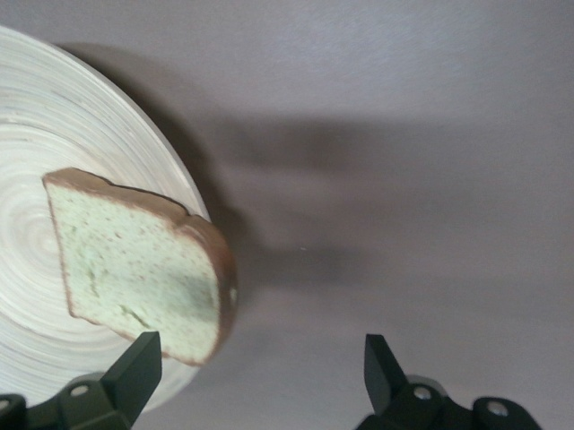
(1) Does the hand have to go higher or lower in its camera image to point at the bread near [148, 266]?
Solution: In the camera picture, the vertical way to aim at the bread near [148, 266] is up.
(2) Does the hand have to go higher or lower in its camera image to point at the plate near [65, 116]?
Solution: In the camera picture, the vertical way to aim at the plate near [65, 116] is up.
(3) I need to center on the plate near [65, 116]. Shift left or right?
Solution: The lateral correction needed for the plate near [65, 116] is to the left.
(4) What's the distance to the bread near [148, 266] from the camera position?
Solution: From where the picture was taken, the bread near [148, 266] is about 22.0 cm away.
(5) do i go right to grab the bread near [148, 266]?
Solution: No.
